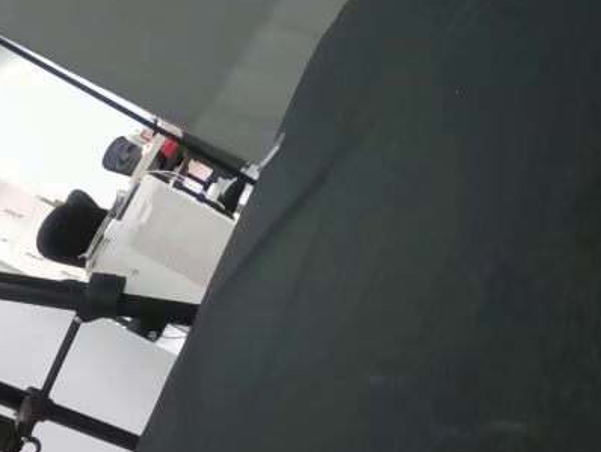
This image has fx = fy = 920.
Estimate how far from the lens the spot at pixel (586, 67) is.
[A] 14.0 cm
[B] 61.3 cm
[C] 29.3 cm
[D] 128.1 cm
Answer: C
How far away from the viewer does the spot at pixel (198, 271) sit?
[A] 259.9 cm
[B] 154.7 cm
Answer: A
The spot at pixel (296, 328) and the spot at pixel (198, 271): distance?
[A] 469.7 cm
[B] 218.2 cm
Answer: B
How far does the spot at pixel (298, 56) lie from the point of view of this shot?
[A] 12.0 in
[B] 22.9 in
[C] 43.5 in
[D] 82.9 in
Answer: D
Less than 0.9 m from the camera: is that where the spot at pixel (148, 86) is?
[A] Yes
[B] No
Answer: B
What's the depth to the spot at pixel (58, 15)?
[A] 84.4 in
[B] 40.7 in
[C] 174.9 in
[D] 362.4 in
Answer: A
